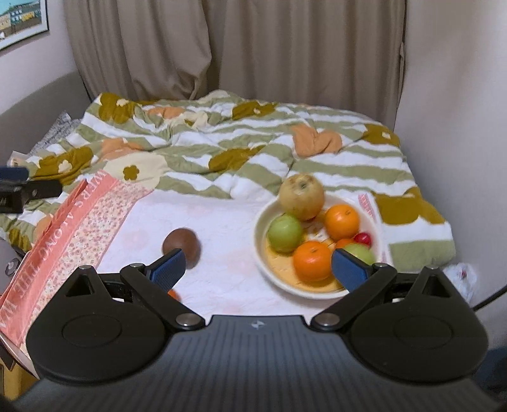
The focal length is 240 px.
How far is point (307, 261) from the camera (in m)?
0.29
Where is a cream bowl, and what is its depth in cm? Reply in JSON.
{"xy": [262, 253], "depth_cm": 33.4}
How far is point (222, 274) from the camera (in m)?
0.33
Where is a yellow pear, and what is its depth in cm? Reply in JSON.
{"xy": [301, 196], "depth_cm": 33.3}
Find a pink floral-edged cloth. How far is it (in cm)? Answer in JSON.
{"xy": [79, 222], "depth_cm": 39.7}
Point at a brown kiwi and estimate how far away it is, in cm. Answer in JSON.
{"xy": [183, 242], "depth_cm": 32.5}
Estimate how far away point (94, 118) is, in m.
0.98
